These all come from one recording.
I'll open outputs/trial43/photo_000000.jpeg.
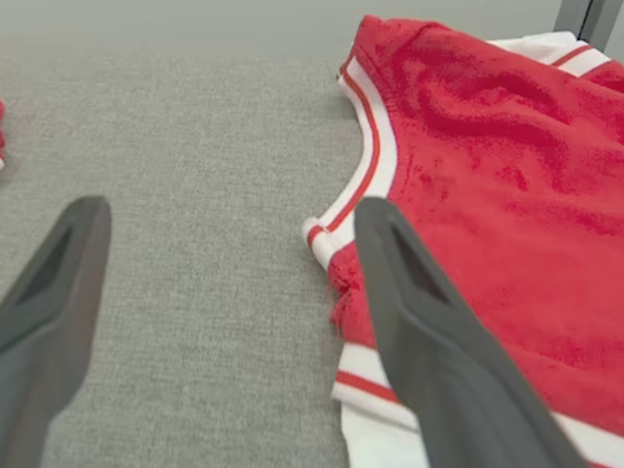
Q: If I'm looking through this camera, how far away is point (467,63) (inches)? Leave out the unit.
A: 12.1
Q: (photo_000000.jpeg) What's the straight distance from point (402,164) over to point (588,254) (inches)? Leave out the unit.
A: 3.3
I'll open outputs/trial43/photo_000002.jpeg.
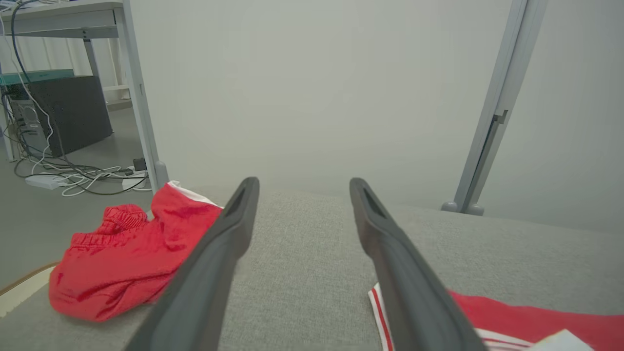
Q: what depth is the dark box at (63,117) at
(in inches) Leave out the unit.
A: 53.6
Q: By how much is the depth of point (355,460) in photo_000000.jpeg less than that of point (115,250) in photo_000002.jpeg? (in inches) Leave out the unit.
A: 2.2
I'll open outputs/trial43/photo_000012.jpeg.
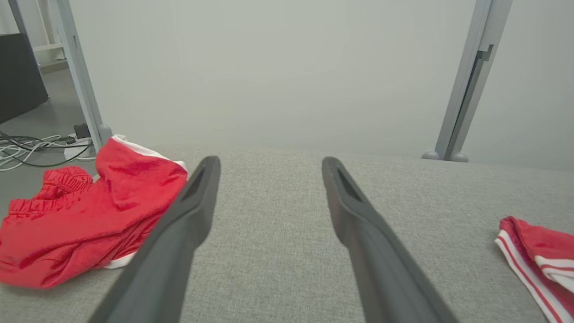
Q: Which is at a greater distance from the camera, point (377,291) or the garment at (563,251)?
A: garment at (563,251)
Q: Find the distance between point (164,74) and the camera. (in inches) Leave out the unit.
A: 27.8
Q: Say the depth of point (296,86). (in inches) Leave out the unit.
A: 26.1
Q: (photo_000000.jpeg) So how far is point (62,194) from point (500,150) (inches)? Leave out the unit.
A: 7.8
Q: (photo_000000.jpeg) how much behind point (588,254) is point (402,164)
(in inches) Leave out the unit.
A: 1.6
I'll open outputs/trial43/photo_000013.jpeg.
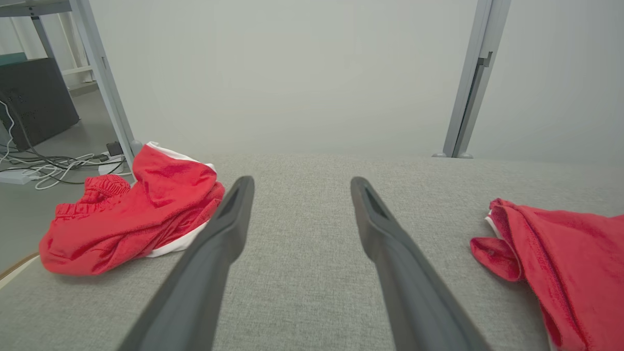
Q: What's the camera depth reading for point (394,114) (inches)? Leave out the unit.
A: 26.4
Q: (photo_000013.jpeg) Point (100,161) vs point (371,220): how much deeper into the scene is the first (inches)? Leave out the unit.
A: 43.6
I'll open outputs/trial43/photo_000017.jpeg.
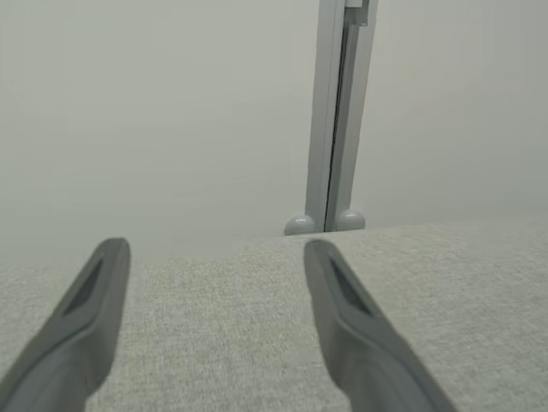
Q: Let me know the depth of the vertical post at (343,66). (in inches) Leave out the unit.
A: 21.3
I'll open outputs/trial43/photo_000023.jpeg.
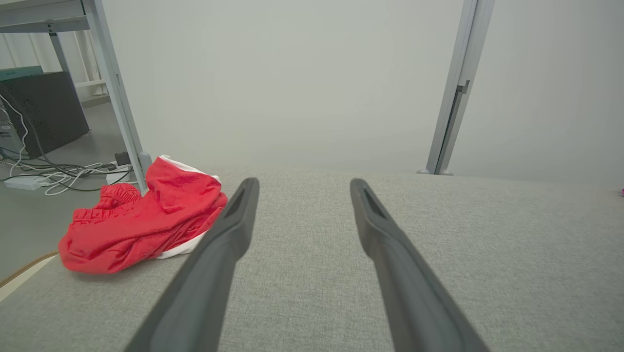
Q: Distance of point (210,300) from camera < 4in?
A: yes
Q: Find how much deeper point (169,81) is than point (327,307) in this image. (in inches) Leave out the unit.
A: 20.4
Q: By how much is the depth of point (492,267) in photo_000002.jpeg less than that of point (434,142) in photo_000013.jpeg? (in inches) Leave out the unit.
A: 16.5
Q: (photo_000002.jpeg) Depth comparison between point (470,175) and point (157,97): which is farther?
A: point (157,97)
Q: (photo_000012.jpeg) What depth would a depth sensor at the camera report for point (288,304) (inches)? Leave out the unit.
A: 7.9
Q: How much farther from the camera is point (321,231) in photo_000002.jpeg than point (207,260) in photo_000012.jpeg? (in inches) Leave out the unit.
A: 3.9
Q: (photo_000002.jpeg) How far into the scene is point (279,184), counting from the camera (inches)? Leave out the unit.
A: 30.7
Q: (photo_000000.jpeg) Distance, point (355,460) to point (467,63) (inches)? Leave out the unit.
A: 7.8
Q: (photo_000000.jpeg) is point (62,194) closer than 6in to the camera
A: no
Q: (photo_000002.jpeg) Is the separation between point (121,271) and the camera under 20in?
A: yes
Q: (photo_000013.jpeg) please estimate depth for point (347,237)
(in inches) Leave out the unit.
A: 10.1
